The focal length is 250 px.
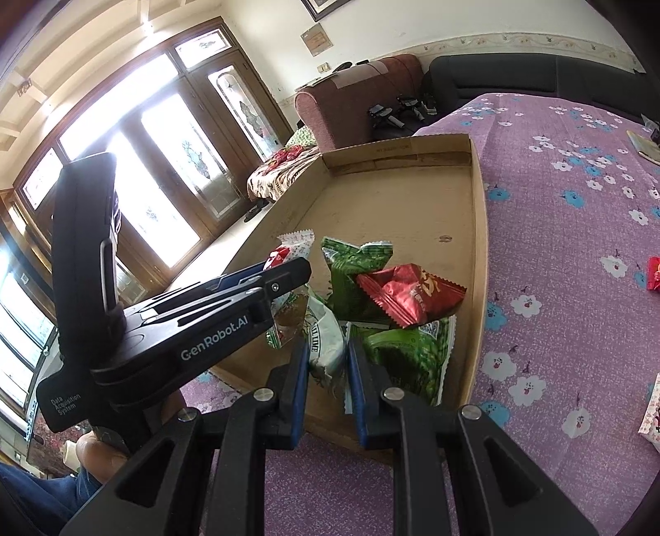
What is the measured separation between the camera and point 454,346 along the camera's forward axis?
130mm

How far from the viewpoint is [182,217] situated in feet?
8.086

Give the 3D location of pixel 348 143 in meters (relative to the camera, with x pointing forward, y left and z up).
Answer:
(1.195, -0.104, 0.711)

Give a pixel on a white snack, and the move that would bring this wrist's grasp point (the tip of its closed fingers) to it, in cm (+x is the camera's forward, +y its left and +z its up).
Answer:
[328, 342], offset (-1.6, 0.1, 0.8)

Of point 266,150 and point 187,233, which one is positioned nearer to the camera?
point 187,233

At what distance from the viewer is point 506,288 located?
13.9cm

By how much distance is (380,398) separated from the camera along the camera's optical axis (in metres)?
0.075

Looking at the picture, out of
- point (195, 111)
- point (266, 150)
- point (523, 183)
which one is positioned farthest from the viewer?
point (266, 150)

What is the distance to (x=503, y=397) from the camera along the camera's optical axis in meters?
0.099

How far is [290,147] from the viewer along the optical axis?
2.337 m

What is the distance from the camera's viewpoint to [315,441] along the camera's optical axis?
0.127m

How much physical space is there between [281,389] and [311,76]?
9.425 feet

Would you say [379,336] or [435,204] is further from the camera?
[435,204]

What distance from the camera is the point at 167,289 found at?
2.480 meters

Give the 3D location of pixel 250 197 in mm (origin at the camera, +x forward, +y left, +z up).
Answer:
(2627, 876, 906)

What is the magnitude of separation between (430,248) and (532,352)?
110 millimetres

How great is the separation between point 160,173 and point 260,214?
1.270 m

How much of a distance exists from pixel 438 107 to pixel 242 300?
1.629 m
